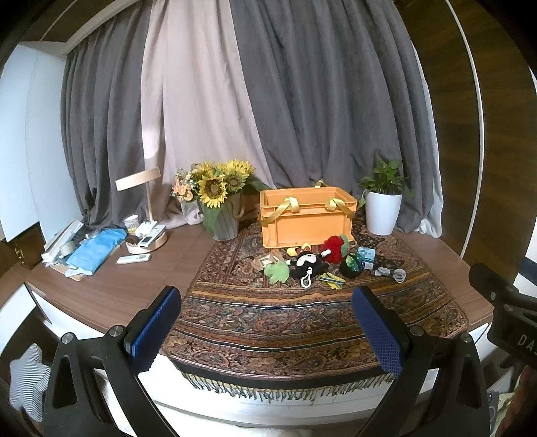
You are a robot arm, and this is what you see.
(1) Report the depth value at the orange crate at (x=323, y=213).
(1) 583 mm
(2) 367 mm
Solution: 1
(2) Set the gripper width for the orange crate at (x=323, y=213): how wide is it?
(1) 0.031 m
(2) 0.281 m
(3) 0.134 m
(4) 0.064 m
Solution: 2
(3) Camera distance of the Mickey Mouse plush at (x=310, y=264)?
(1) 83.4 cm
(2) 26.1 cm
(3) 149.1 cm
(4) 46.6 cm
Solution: 4
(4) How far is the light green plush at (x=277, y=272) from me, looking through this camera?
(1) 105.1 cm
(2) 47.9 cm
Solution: 2
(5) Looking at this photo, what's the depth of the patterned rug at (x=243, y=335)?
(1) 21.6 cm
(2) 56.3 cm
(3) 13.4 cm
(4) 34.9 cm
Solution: 4
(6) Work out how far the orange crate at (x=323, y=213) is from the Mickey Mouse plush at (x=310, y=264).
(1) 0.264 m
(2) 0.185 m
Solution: 2
